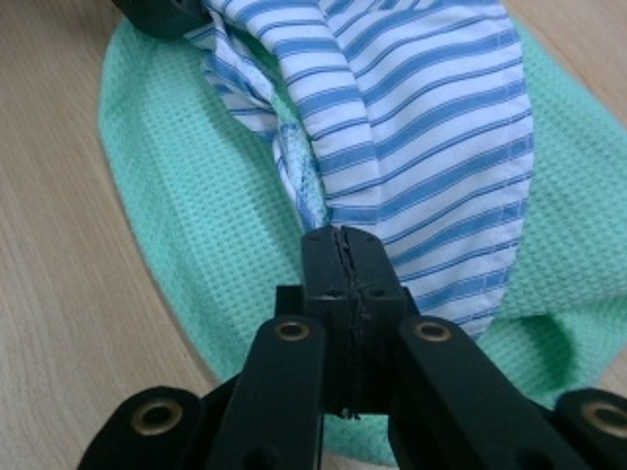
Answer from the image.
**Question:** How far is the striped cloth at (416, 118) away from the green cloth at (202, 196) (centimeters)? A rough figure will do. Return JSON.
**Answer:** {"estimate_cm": 7}

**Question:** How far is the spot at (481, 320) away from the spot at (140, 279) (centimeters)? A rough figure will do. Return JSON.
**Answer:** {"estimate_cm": 9}

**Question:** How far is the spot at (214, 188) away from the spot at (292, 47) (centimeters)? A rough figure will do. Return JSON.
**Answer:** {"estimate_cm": 5}

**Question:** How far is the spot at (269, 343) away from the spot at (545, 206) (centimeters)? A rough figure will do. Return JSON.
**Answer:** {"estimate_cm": 10}

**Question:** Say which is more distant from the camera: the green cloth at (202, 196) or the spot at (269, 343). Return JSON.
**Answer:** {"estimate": "green cloth at (202, 196)"}

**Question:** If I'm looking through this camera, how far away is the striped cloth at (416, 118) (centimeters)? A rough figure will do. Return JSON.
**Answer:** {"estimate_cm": 13}

